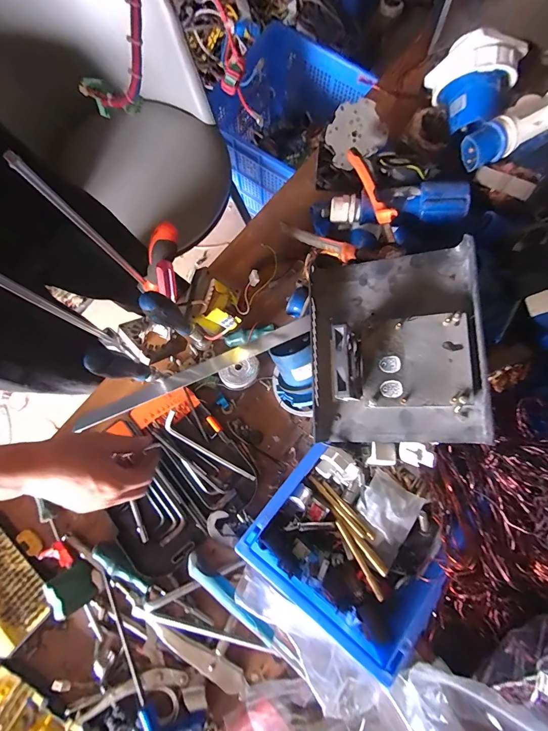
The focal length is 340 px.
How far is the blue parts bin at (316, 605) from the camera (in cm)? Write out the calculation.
Endpoints: (273, 495), (425, 629)
Physical size ~ 24.6 cm
Size in pixels = sqrt((425 - 273)**2 + (629 - 495)**2) = 203 px
Depth = focal length * physical size / size in pixels = 340 * 24.6 / 203 = 41.2 cm
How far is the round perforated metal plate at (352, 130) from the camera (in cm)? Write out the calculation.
Endpoints: (343, 103), (366, 158)
Physical size ~ 9.6 cm
Size in pixels = sqrt((366 - 343)**2 + (158 - 103)**2) = 60 px
Depth = focal length * physical size / size in pixels = 340 * 9.6 / 60 = 54.4 cm
